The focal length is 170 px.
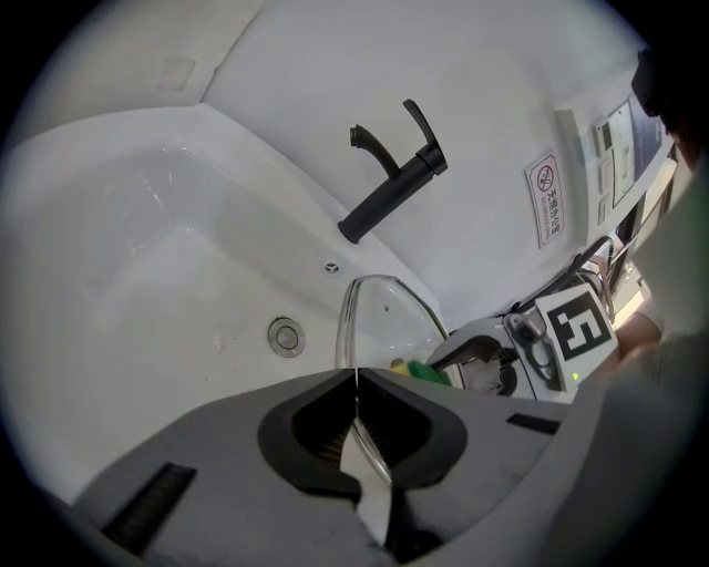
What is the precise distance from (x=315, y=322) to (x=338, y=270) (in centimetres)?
9.8

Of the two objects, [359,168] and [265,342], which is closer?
[265,342]

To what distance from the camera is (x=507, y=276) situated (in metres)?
0.415

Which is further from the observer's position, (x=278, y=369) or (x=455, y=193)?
(x=455, y=193)

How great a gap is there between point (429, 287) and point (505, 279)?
27.5 centimetres

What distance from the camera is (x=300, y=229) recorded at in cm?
20.4

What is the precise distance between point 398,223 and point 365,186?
0.100 m

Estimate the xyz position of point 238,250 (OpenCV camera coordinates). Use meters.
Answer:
(-0.165, -0.047, 0.206)

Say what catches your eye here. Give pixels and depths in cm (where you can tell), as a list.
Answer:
- small red-and-white sign (546, 199)
- plain white wall (309, 68)
- white sink (133, 255)
- round metal drain (285, 336): 22.8 cm
- black faucet (394, 177): 20.2 cm

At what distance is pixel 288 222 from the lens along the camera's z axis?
0.197m

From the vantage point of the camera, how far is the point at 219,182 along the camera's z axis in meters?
0.149

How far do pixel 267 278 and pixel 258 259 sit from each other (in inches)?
1.23

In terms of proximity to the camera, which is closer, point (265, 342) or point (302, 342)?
point (265, 342)

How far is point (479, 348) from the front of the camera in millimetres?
172

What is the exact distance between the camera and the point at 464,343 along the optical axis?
0.558ft

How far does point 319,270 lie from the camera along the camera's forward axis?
9.42 inches

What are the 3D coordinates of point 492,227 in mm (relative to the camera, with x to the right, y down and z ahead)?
(332, -137, 327)

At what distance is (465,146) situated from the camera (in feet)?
0.746
